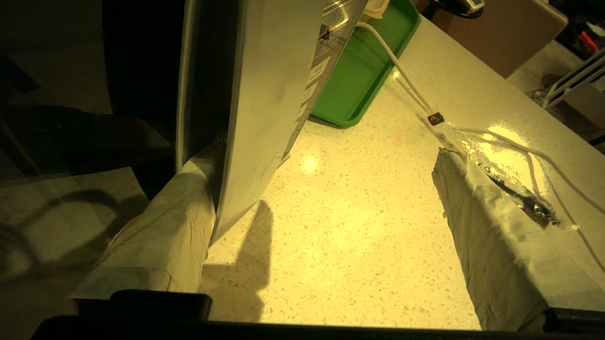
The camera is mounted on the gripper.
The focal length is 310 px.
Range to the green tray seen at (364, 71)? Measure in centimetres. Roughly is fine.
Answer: 41 centimetres.
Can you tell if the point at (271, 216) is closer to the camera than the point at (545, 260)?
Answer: No.
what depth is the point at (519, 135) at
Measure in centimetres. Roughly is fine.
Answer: 48 centimetres.
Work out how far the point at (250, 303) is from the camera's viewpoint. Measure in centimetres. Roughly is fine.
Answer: 23 centimetres.
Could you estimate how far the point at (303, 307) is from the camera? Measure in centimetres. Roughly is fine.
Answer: 24 centimetres.
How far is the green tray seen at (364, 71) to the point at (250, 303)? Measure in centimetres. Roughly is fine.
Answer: 32 centimetres.
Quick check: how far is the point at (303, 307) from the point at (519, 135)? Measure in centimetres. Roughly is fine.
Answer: 46 centimetres.
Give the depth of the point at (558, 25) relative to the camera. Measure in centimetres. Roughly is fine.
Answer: 146 centimetres.
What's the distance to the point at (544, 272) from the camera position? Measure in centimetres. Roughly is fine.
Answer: 7 centimetres.
